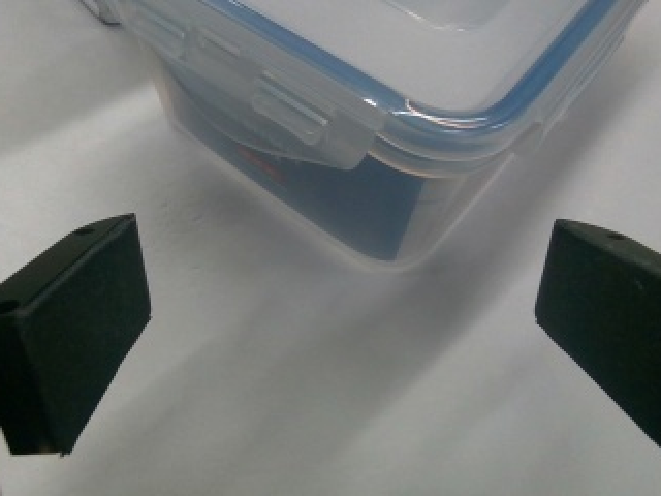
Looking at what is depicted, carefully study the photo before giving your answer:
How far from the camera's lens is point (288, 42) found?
9.2cm

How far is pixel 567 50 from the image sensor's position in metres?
0.102

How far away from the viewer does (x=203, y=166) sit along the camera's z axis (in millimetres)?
157

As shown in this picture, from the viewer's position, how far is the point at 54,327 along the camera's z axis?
6.4cm

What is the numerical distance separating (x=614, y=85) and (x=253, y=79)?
169 mm

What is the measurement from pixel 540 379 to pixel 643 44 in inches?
6.84

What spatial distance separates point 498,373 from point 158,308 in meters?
0.099

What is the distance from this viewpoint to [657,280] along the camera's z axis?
0.071 m

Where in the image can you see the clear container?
(370, 94)

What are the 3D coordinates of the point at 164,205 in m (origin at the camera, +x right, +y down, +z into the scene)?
(-0.056, -0.014, 0.147)

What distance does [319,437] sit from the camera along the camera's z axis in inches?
4.52

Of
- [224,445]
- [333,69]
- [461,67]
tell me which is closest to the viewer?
[333,69]

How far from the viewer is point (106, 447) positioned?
110mm

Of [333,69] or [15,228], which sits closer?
[333,69]

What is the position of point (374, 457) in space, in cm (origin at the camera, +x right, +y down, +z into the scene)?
(1.1, 5.3, 11.4)

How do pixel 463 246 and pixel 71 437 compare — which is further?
pixel 463 246

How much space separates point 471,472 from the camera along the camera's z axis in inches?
4.48
